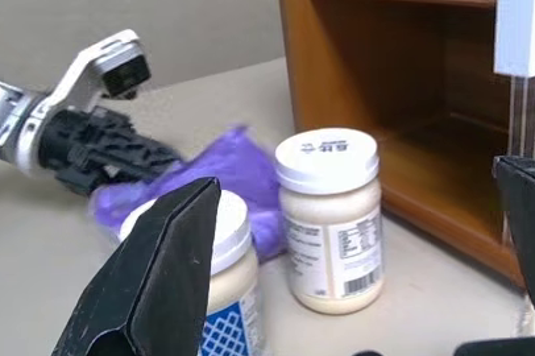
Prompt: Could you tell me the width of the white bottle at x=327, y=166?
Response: 0.048 metres

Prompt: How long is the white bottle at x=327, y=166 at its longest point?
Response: 0.097 metres

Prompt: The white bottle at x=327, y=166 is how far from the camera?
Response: 0.250 metres

